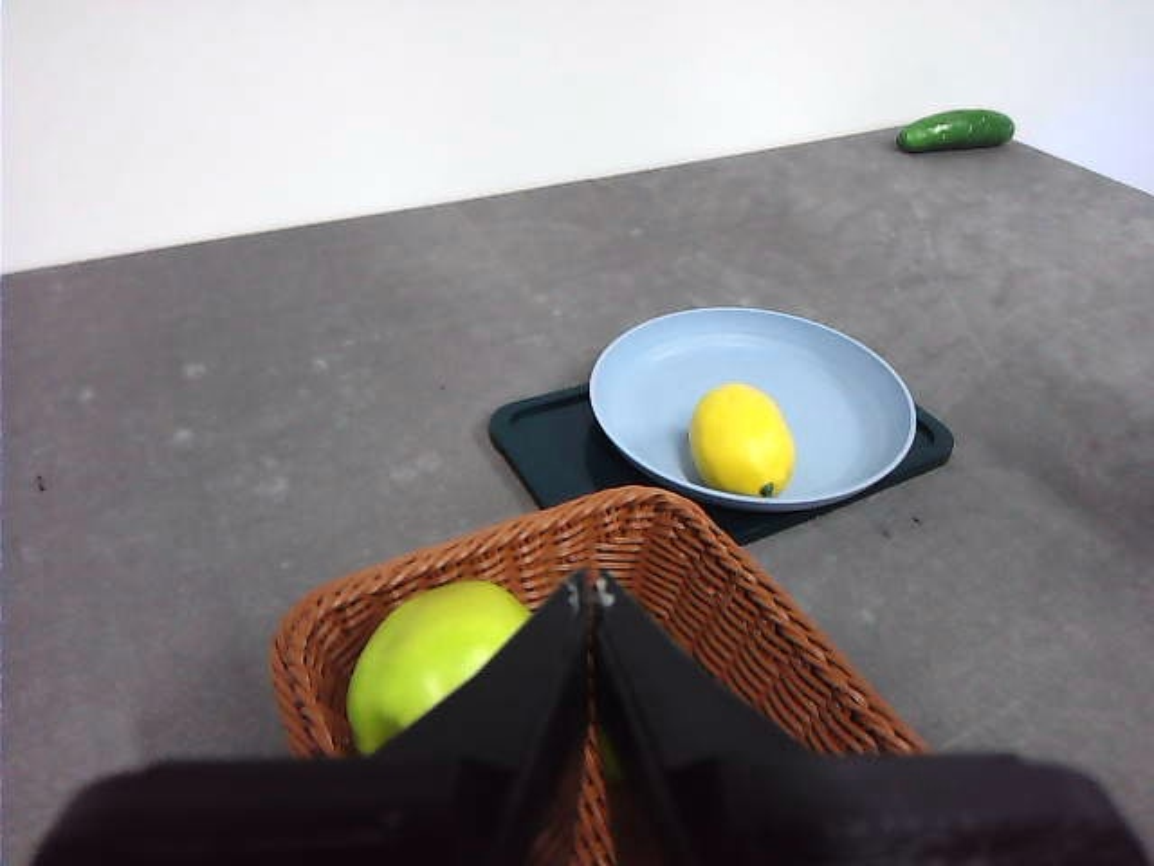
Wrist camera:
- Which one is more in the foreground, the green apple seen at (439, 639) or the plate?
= green apple
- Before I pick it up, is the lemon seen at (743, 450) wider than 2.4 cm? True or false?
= true
